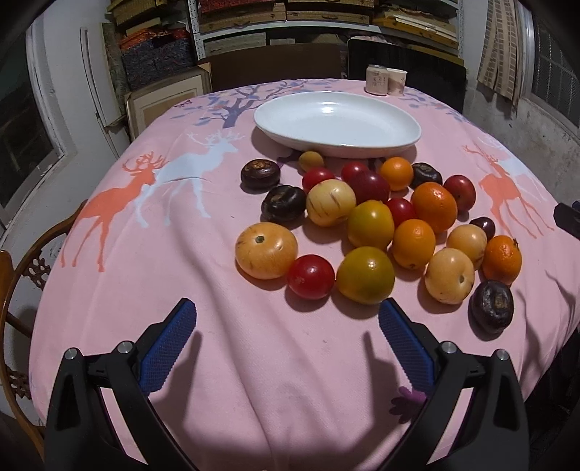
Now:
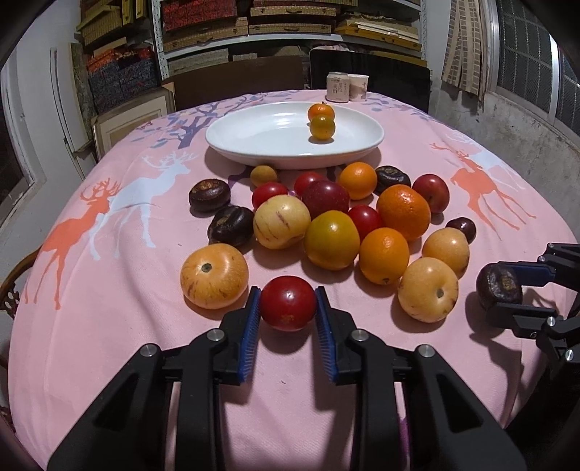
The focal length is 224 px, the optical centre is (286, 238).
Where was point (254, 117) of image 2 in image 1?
[298, 104]
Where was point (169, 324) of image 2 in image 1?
[225, 286]
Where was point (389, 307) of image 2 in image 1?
[416, 289]
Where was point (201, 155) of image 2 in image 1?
[247, 136]
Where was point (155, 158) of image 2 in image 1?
[201, 135]
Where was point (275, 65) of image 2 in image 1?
[313, 51]
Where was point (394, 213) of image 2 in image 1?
[426, 208]
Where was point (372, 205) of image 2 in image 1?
[407, 198]
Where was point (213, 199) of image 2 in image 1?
[266, 177]
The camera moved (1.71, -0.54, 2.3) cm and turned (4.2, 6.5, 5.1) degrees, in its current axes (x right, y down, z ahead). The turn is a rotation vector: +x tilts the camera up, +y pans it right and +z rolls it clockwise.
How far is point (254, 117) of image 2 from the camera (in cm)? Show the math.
Same point in image 1: (298, 104)
Lens distortion: too large to triangulate
Estimated depth ≈ 36.0 cm
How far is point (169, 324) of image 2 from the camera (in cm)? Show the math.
Same point in image 1: (225, 286)
Lens distortion: too large to triangulate
Estimated depth ≈ 11.6 cm
